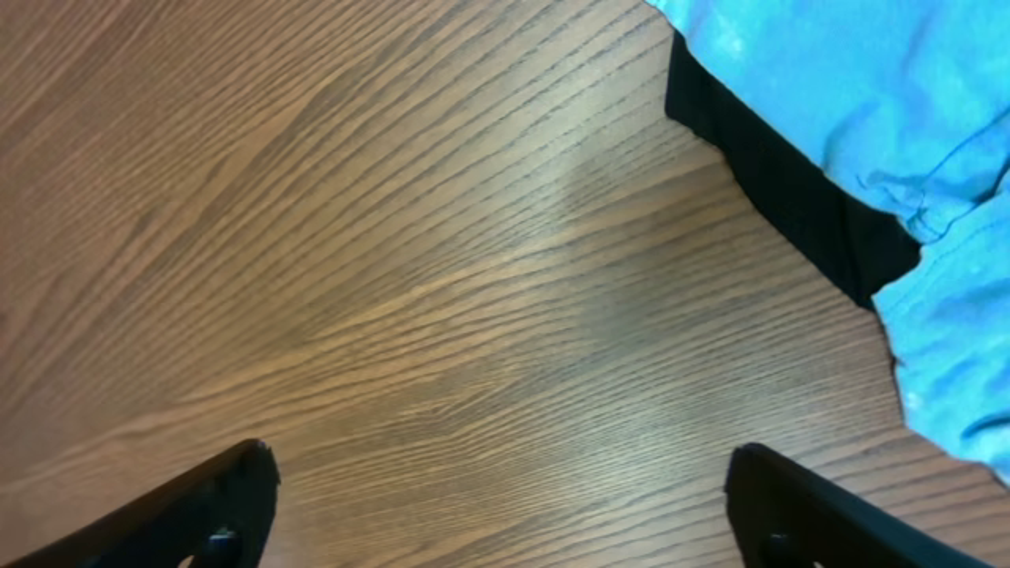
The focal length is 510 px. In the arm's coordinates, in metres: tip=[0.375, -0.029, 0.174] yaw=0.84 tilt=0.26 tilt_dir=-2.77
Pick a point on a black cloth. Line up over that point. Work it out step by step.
Black cloth: at (849, 237)
Where the gripper would land: (584, 244)
Gap right in the image ≈ 0.115 m
Gap up in the image ≈ 0.014 m
Image right, in the arm's axes = (cos(yaw), sin(yaw)) = (cos(0.84), sin(0.84)) = (0.667, 0.745)
Image up, in the arm's axes = (-sin(yaw), cos(yaw)) = (-0.745, 0.667)
Move = gap right × image right + gap up × image up = 0.115 × (0.667, 0.745) + 0.014 × (-0.745, 0.667) = (0.066, 0.095) m
New position = tip + move = (0.375, -0.029) + (0.066, 0.095) = (0.441, 0.066) m
Length of the move = √(0.066² + 0.095²) = 0.116 m
Lined up to begin with (within 0.02 m)? 0.116 ≥ 0.02, so no
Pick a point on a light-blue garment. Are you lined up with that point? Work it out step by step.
Light-blue garment: at (875, 78)
Where the gripper would land: (584, 244)
Gap right in the image ≈ 0.110 m
Gap up in the image ≈ 0.078 m
Image right, in the arm's axes = (cos(yaw), sin(yaw)) = (cos(0.84), sin(0.84)) = (0.667, 0.745)
Image up, in the arm's axes = (-sin(yaw), cos(yaw)) = (-0.745, 0.667)
Move = gap right × image right + gap up × image up = 0.110 × (0.667, 0.745) + 0.078 × (-0.745, 0.667) = (0.015, 0.134) m
New position = tip + move = (0.375, -0.029) + (0.015, 0.134) = (0.390, 0.105) m
Length of the move = √(0.015² + 0.134²) = 0.135 m
Lined up (within 0.02 m)? 0.135 ≥ 0.02, so no
